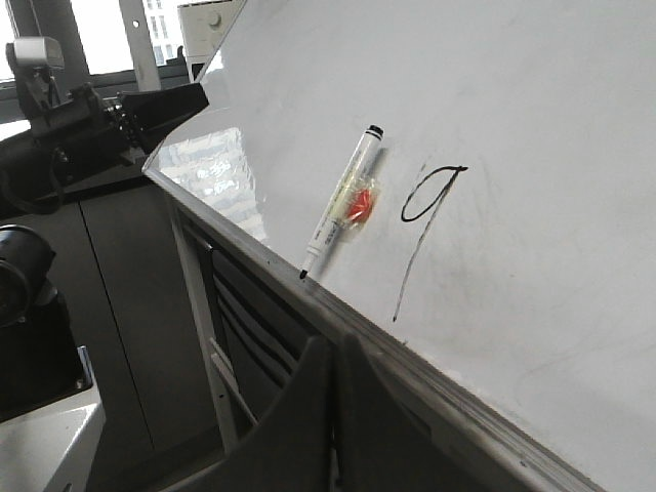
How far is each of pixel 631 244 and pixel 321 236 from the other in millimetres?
221

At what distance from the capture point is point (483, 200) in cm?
33.6

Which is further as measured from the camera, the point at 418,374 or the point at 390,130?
the point at 390,130

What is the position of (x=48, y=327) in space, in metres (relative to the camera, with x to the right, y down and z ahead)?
(-0.257, 0.083, 0.459)

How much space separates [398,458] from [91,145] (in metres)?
0.41

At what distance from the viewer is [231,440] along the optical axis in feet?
4.14

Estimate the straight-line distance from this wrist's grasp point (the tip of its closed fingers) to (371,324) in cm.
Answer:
23.6

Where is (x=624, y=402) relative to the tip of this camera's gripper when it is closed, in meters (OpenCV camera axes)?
(0.133, 0.044, 0.113)

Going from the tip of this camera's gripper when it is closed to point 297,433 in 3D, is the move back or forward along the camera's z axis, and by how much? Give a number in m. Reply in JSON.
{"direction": "back", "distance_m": 0.044}

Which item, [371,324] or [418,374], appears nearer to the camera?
[418,374]

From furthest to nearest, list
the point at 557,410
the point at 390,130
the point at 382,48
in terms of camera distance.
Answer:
the point at 382,48 > the point at 390,130 > the point at 557,410

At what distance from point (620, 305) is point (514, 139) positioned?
136 mm

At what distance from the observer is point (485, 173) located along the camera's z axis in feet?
1.13

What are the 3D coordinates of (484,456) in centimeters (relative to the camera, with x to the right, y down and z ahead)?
(7.4, 10.8, 24.6)

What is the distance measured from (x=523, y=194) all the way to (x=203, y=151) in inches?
21.93

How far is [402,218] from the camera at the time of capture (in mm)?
377

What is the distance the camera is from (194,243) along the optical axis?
1.05 m

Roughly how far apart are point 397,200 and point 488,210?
8.1 cm

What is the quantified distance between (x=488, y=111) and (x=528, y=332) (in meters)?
0.17

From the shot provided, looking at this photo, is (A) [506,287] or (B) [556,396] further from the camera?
(A) [506,287]

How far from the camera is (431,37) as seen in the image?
45.4 centimetres

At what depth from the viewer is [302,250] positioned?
0.45 metres

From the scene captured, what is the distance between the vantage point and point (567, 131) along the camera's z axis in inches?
12.39

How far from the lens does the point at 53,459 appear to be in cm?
43.7

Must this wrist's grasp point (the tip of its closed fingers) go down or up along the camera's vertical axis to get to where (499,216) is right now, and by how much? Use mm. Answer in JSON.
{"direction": "up", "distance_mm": 44}

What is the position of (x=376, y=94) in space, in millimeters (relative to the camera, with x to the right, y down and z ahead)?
(43, -134, 478)

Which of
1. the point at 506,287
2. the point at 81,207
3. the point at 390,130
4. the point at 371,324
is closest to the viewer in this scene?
the point at 506,287
